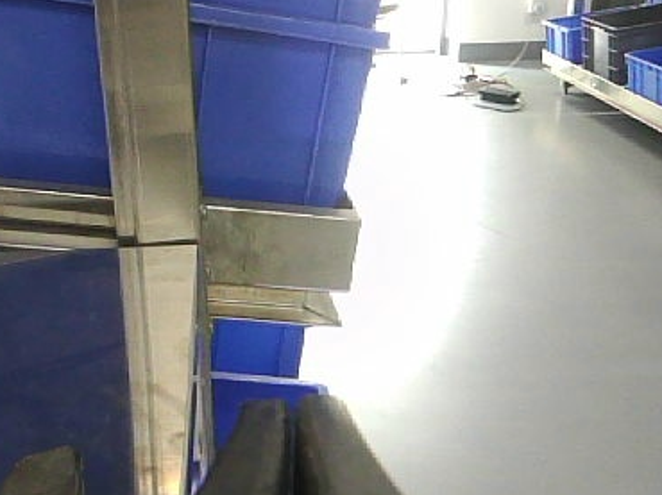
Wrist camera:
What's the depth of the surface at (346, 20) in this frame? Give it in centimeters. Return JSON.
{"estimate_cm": 71}
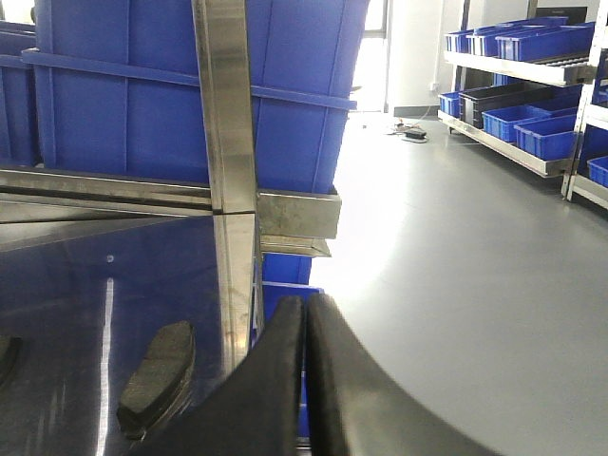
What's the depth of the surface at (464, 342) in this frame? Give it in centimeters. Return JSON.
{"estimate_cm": 178}
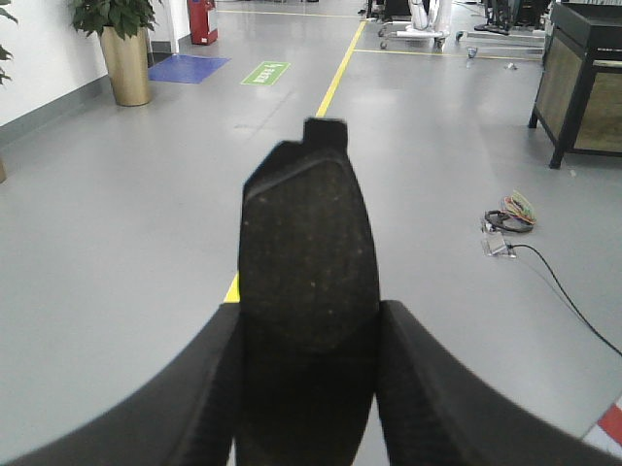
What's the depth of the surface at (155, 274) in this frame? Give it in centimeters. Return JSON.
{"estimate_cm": 179}
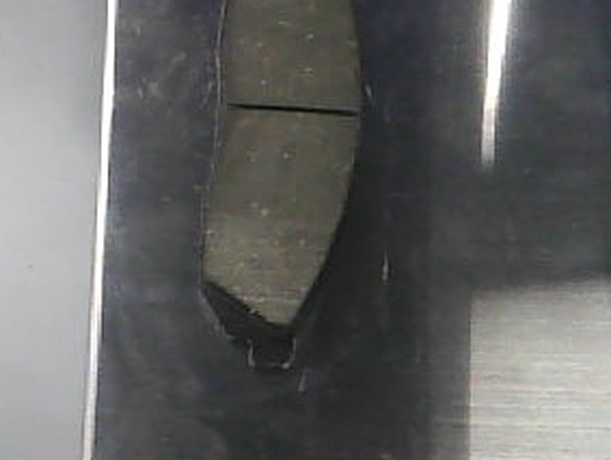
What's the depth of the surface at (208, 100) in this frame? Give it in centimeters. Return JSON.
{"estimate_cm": 26}
